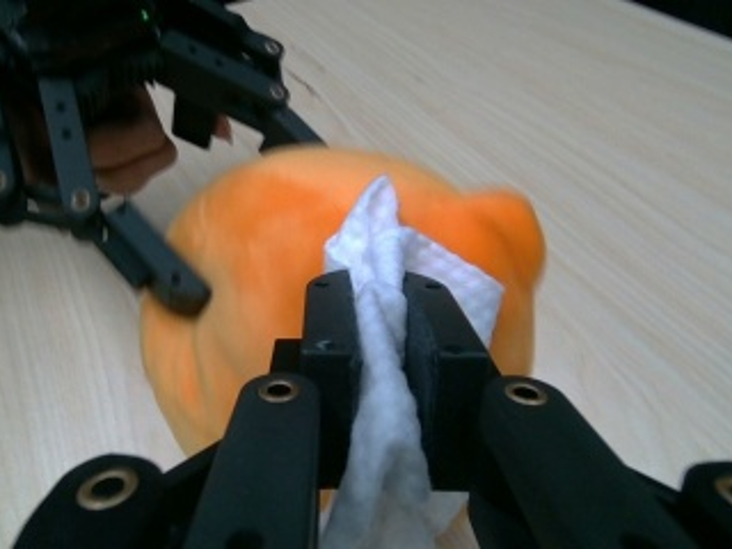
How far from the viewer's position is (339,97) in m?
0.379

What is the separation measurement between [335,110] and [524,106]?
13.9 cm

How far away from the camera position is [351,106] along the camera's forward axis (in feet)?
1.217

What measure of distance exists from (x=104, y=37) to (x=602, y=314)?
244mm

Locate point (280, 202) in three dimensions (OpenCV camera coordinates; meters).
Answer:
(-0.023, -0.019, 0.128)

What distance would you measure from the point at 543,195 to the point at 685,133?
128mm

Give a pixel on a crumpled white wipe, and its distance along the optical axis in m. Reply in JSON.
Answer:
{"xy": [376, 245], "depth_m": 0.111}

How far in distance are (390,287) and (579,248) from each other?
0.217m

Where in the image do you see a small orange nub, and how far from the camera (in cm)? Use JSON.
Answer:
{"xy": [506, 229], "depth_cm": 13.7}

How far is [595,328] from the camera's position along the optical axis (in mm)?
247

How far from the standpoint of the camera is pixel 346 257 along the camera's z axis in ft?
0.365

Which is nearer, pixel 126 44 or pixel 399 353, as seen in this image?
pixel 399 353

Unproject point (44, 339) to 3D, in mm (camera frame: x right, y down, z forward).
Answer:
(-158, 32, 230)

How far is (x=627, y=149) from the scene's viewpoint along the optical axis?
1.125ft

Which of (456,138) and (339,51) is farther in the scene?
(339,51)

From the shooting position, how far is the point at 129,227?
139mm

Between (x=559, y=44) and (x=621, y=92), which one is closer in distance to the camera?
(x=621, y=92)

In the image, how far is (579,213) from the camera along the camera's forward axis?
0.983 feet

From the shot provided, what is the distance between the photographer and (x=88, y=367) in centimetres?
22.1
